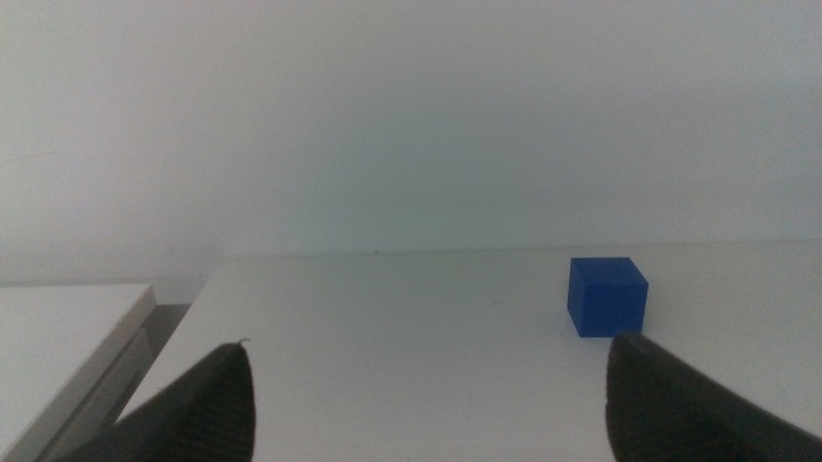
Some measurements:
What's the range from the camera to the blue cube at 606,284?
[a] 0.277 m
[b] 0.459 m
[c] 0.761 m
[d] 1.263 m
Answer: [b] 0.459 m
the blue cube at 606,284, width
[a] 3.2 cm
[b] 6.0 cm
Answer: [b] 6.0 cm
